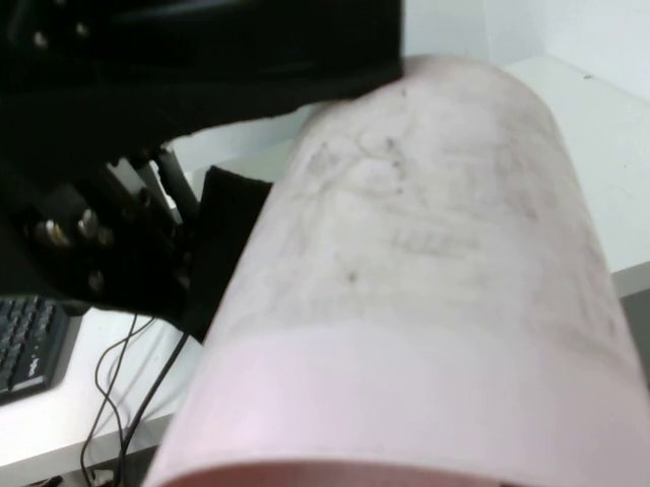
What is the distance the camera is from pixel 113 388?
499 mm

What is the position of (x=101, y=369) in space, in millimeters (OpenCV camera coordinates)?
(-183, 101, 524)

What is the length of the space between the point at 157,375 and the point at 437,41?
68.7cm

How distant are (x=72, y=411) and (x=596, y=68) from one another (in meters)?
0.69

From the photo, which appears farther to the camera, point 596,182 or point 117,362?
point 596,182

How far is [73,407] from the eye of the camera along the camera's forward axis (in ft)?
1.63

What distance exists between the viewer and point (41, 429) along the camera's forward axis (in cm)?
48.9

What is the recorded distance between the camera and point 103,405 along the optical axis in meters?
0.49

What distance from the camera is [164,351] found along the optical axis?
20.34 inches

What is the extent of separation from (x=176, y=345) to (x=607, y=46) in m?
0.59

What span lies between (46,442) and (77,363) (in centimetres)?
8.2

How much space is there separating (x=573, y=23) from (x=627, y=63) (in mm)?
106

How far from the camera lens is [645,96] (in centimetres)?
68.9

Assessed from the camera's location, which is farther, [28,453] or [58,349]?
[58,349]

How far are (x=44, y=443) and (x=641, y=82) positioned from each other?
2.270ft

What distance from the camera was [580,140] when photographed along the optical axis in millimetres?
662

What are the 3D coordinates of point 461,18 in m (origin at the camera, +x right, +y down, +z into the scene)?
(0.216, -0.349, 0.926)

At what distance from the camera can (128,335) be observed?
0.55m

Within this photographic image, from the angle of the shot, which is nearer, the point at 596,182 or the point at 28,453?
the point at 28,453

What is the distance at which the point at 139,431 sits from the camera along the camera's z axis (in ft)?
1.52

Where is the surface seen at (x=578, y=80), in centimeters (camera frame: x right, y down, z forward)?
(32.7, -21.4, 77.4)
